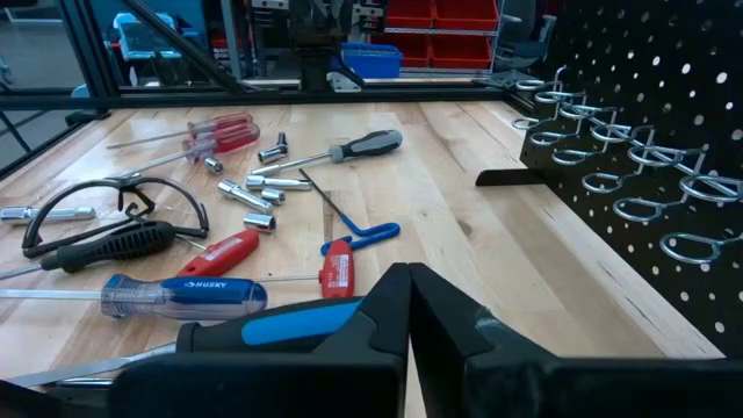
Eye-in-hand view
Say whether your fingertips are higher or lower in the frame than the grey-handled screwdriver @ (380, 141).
lower

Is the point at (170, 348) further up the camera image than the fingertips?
no

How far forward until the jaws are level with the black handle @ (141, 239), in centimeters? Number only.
18.4

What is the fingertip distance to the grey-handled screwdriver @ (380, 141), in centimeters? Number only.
39.7

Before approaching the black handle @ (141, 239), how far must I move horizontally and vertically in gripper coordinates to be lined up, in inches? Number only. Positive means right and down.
(-8.0, 2.9)

